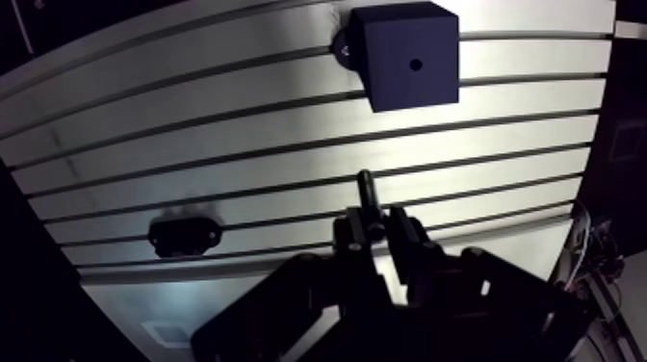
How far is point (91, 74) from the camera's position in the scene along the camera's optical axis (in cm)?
32.7

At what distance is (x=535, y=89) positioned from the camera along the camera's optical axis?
0.345 metres

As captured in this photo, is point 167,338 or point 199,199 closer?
point 199,199

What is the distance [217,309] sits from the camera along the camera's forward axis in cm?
54.8

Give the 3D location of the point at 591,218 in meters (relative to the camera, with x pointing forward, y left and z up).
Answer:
(1.772, -1.729, -0.204)

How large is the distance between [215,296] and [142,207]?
6.98 inches

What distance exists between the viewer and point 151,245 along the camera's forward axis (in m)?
0.478

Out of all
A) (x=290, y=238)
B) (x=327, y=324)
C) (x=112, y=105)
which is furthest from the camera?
(x=327, y=324)

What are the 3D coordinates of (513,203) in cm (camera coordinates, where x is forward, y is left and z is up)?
(44.4, -27.6, -2.5)

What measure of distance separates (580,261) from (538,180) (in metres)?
0.207

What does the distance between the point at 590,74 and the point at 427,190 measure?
0.848 feet

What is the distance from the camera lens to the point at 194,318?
56.5 centimetres

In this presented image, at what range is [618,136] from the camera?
4.830 ft

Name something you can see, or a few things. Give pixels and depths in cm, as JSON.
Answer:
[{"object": "dark blue cube", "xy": [409, 54], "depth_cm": 26.0}, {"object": "slotted table", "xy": [242, 144], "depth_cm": 38.6}]

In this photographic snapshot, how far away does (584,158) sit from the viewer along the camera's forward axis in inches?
15.76

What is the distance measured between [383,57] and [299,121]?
0.431 ft

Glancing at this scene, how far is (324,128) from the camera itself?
377 mm
